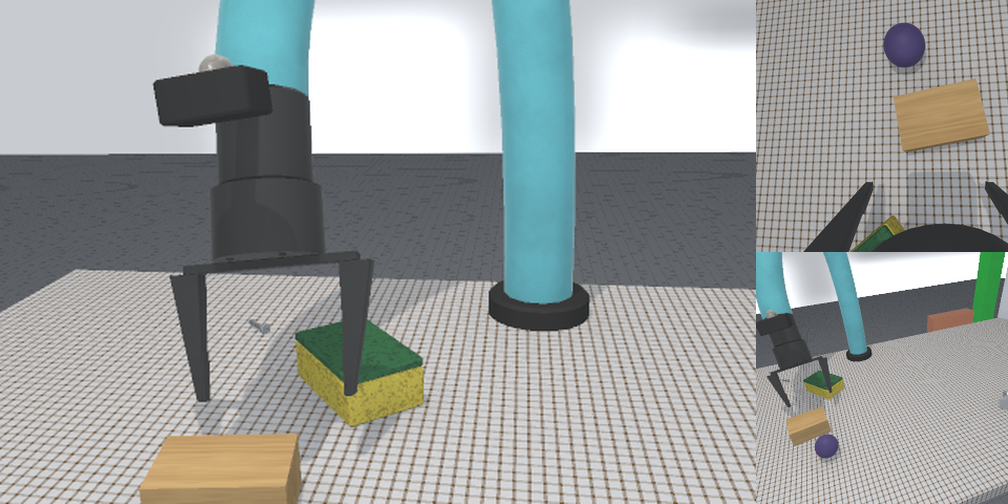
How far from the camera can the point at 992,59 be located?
199 millimetres

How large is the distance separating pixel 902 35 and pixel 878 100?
0.238 ft

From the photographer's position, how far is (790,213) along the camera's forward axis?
0.772 feet

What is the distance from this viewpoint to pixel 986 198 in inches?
7.10

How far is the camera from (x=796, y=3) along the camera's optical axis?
0.281 m

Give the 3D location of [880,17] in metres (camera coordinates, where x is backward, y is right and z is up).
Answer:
(-0.244, -0.001, 0.129)

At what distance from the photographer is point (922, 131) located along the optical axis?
176mm

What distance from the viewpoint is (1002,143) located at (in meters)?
0.184

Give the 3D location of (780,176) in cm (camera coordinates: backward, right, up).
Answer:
(-24.7, -11.1, -5.6)

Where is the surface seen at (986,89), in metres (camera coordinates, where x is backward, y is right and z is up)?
(-0.196, 0.109, 0.038)

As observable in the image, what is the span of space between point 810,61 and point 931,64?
0.146 meters

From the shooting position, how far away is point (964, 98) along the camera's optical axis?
0.557 feet

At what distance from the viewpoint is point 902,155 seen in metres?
0.210

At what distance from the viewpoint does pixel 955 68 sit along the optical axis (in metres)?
0.209
